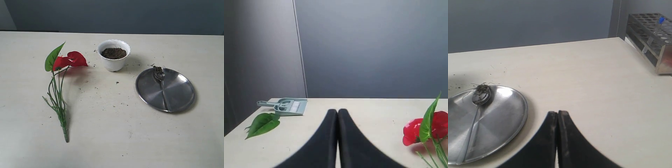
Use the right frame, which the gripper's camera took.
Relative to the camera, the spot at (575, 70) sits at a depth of 0.52 meters.
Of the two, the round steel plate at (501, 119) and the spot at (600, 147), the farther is the round steel plate at (501, 119).
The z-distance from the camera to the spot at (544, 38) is 1.00 meters.
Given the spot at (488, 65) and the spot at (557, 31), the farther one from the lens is the spot at (557, 31).
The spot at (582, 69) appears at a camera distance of 0.52 meters.
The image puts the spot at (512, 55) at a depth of 0.61 meters.
